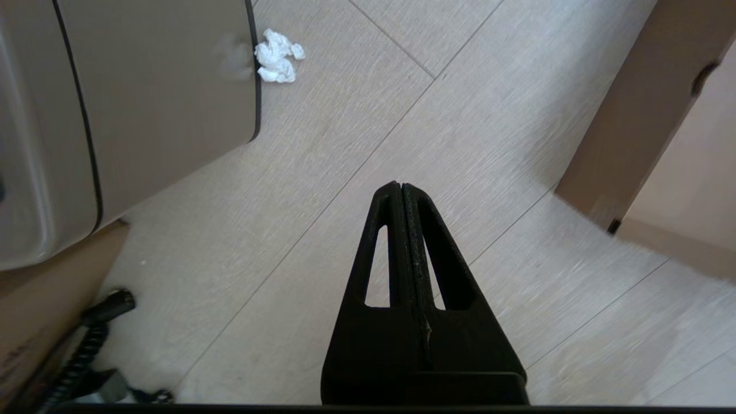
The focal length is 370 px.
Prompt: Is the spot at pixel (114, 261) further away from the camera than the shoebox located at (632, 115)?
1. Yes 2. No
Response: 1.

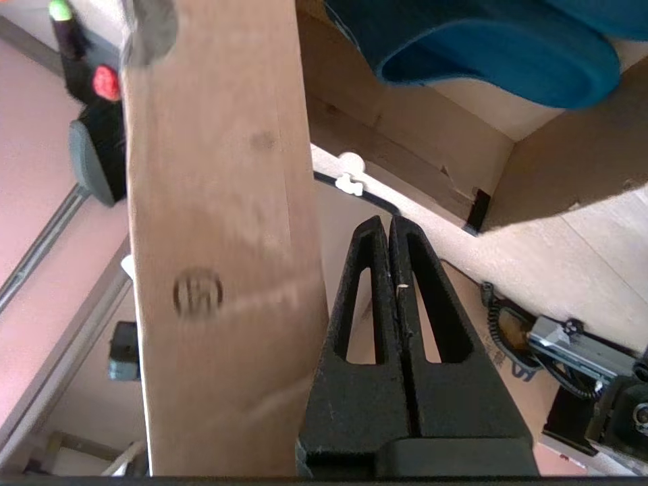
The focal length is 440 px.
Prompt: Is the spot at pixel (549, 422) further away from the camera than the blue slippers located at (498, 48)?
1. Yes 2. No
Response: 1.

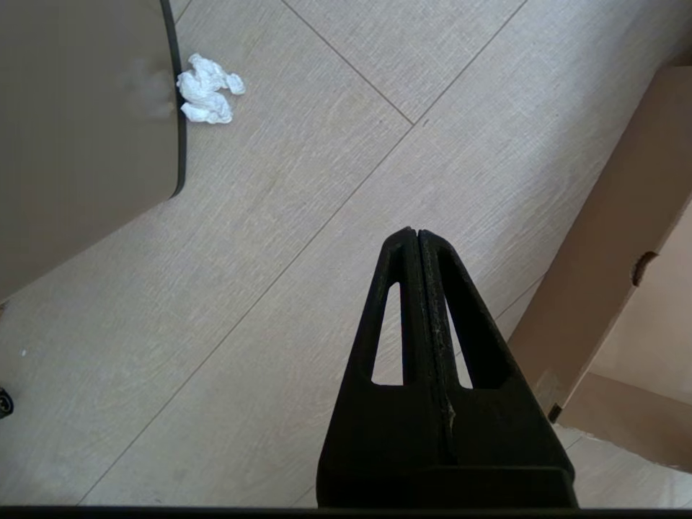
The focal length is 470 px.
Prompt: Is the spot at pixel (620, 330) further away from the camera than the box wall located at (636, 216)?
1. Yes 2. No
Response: 1.

